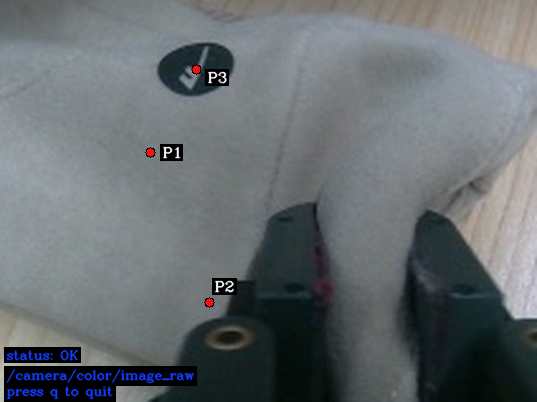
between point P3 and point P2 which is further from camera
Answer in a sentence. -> Point P3 lies farther out.
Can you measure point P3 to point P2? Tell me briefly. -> About 5.3 cm, straight-line.
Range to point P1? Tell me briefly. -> Close to 11.5 cm.
